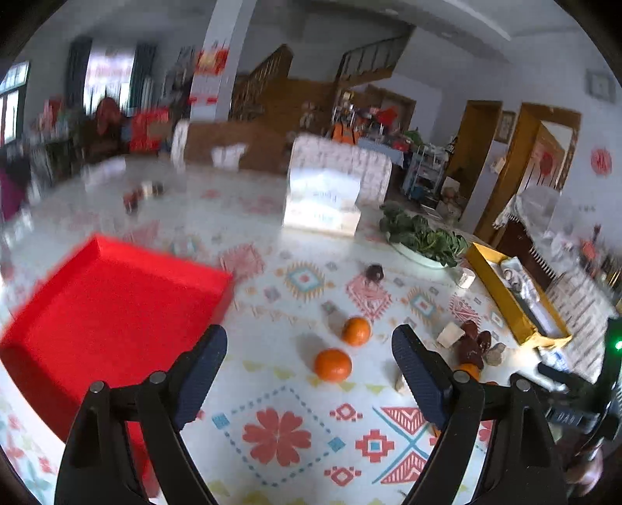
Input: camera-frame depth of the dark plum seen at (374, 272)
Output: Close to 0.333 m.
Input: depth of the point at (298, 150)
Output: Close to 0.816 m.
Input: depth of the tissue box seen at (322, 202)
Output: Close to 0.404 m.
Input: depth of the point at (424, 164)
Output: Close to 3.309 m.
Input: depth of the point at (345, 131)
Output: Close to 2.276 m.
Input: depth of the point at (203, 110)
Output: Close to 1.921 m.
